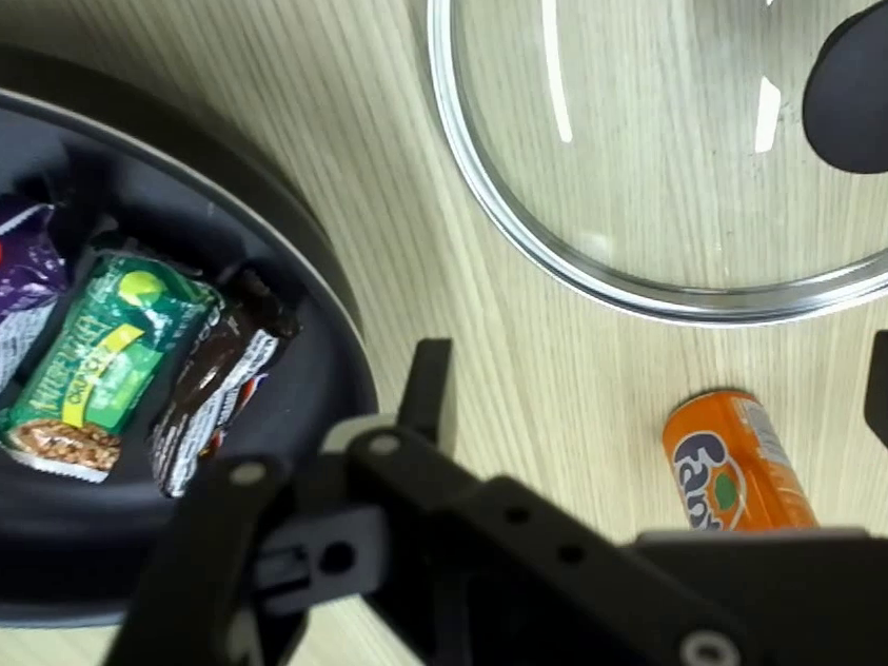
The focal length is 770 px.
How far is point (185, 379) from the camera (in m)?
0.319
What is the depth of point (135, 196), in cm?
29.4
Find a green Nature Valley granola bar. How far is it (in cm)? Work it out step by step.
Pixel: (138, 309)
Endpoints: (56, 336), (142, 393)
Size in pixels = sqrt((142 - 56)^2 + (393 - 336)^2) = 103 px
Physical size: about 3.9 cm
Distance = focal length * physical size / size in pixels = 770 * 3.9 / 103 = 29.2 cm
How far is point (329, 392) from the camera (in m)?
0.348
